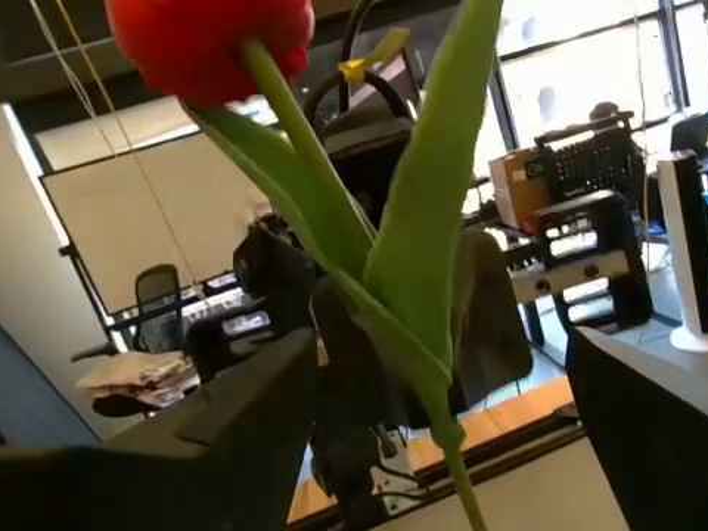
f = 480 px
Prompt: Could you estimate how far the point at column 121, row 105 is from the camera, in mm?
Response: The distance between the lens and the point at column 121, row 105 is 3421 mm.

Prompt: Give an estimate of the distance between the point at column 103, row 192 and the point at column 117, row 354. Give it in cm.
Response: In the real scene, the point at column 103, row 192 and the point at column 117, row 354 are separated by 99.2 cm, point to point.

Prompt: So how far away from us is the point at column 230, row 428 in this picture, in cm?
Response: The point at column 230, row 428 is at a depth of 6.5 cm.

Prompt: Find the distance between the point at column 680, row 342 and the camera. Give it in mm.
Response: In this image, the depth of the point at column 680, row 342 is roughly 2312 mm.

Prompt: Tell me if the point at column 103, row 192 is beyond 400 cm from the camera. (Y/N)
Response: N

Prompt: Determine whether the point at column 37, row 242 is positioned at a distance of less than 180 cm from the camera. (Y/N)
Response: N

